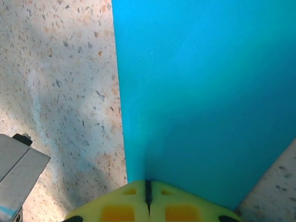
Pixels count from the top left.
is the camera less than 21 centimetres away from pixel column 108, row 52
yes
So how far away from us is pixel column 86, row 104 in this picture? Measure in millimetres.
112 millimetres
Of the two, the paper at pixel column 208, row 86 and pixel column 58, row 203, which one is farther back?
pixel column 58, row 203
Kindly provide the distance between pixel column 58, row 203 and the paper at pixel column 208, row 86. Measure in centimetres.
17.7 centimetres
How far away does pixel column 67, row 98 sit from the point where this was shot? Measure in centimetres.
12.4 centimetres
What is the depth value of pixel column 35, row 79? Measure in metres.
0.147 metres
